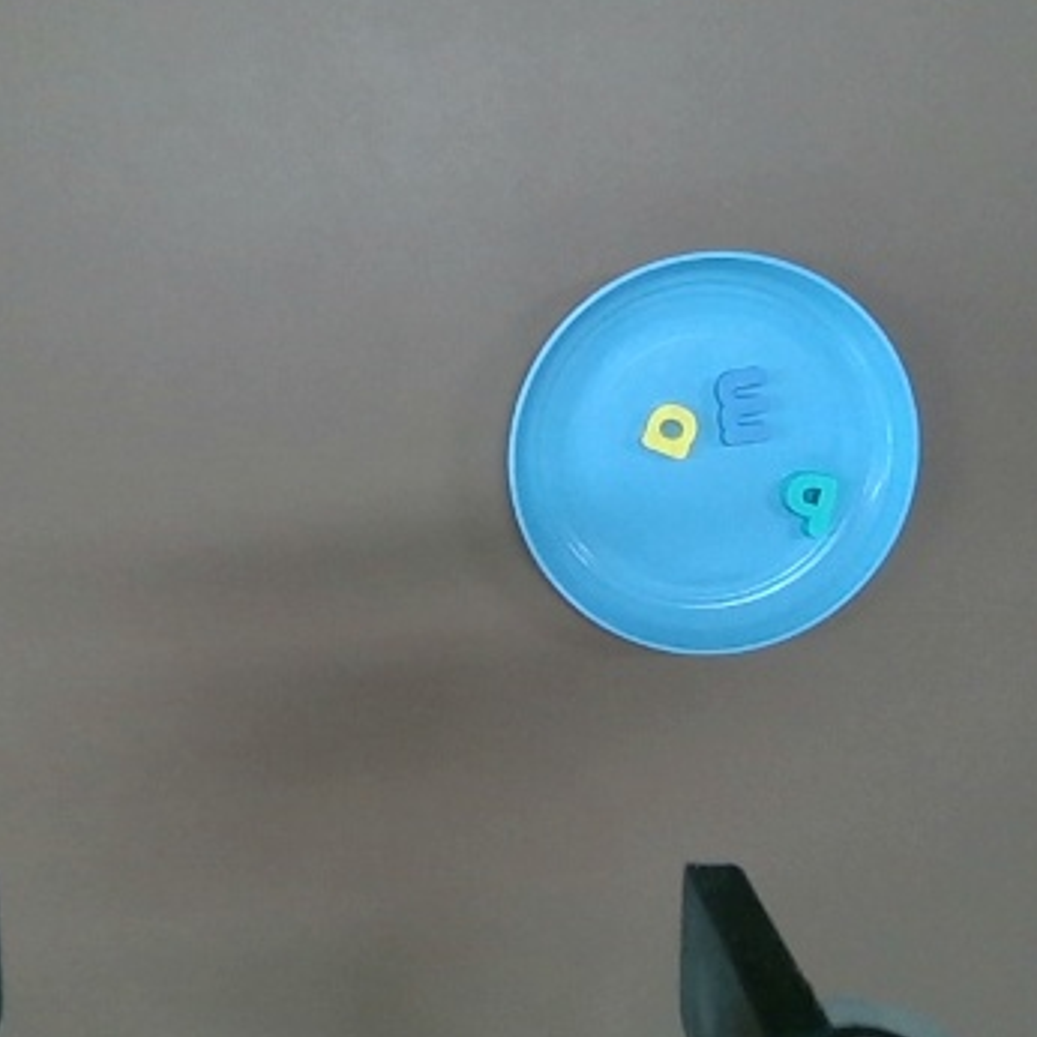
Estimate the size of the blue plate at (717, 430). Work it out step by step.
Real size ≈ 19.4 cm
Edge pixels: (511, 452), (915, 452)
Size in pixels = 915 − 511 = 404 px
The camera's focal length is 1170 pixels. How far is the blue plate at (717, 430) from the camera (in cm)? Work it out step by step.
Depth = focal length × real size / size in pixels = 1170 × 19.4 / 404 = 56.2 cm
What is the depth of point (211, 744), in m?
0.606
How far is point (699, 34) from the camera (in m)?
0.549
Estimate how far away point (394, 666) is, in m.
0.598
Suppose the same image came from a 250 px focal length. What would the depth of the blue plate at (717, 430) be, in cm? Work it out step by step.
Depth = focal length × real size / size in pixels = 250 × 19.4 / 404 = 12.0 cm
